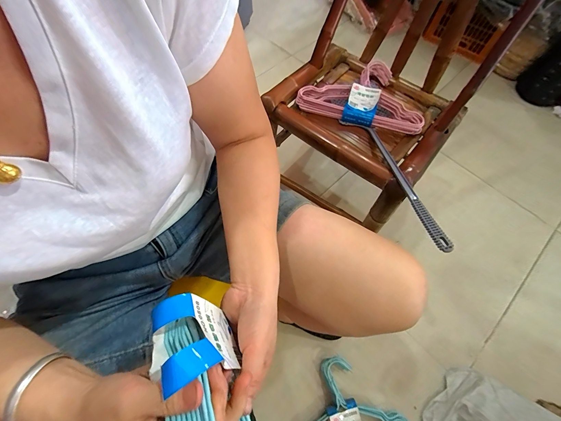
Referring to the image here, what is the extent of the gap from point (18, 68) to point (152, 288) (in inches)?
12.81

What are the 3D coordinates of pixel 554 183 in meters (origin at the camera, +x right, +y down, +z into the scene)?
(0.948, -0.092, 0.905)

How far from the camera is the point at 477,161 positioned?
94.4 cm

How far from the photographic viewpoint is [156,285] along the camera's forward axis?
1.329 ft

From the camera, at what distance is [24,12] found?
13.4 cm

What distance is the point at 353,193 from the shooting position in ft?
2.875

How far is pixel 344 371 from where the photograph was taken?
661 mm

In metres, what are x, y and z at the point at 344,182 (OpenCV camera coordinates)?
(0.217, -0.094, 0.894)

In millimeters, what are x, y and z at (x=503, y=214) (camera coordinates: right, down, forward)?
(758, 15, 888)

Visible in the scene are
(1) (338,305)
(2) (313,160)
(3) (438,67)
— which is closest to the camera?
(1) (338,305)

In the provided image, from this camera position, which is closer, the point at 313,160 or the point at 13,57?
the point at 13,57

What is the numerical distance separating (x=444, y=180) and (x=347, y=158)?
589 millimetres

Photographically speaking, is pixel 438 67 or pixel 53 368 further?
pixel 438 67

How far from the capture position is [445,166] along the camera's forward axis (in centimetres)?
95.8

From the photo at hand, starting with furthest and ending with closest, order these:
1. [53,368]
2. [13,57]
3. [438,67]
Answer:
[438,67], [53,368], [13,57]

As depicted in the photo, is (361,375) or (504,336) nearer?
(361,375)

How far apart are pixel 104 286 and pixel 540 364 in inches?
40.92

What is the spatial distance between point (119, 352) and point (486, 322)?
2.770 ft

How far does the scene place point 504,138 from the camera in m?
0.958

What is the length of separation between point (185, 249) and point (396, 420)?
0.634 meters

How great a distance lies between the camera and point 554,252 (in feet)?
2.602

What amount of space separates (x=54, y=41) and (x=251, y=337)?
264 millimetres

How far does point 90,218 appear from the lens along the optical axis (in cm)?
21.2
